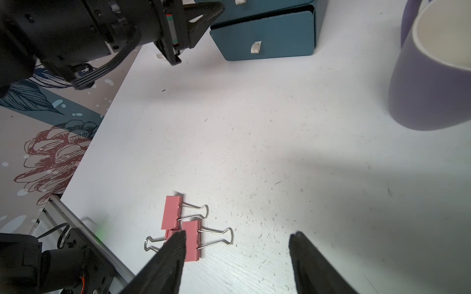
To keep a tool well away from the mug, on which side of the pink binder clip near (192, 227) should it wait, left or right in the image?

left

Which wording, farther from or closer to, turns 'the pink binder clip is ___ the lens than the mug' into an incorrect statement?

closer to

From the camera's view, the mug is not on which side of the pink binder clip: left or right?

left

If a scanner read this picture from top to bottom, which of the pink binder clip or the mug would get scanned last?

the pink binder clip

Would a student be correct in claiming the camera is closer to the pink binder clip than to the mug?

no

